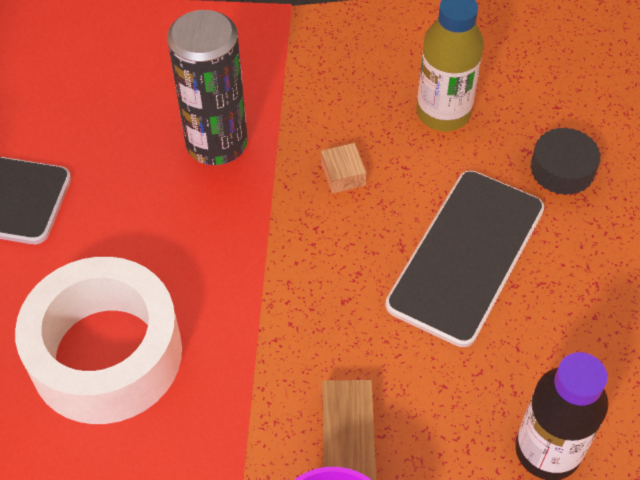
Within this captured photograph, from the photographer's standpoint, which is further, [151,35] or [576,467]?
[151,35]

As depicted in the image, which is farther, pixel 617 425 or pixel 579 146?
pixel 579 146

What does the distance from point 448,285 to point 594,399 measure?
18.9cm

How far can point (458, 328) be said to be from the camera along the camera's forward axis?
79.1 centimetres

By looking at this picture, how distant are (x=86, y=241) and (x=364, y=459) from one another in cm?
29.2

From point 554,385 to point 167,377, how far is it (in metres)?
0.276

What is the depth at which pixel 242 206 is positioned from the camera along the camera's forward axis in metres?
0.863

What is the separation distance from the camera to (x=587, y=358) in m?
0.654

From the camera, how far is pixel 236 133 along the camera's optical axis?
0.861 metres

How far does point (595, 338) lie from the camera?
795 mm

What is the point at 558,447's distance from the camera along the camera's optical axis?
27.03 inches

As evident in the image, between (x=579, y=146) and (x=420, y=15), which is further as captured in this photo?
(x=420, y=15)

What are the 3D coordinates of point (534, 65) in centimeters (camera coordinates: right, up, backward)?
(19.3, 15.7, -94.9)

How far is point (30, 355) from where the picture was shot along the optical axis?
2.408ft

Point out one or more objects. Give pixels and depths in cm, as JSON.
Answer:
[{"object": "phone", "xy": [465, 258], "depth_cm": 82.5}, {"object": "can", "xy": [209, 85], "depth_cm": 80.0}]

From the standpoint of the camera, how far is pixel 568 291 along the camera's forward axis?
818 mm

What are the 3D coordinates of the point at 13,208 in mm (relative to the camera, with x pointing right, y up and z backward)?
(-248, 26, -853)

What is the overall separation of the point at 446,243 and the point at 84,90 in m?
0.352
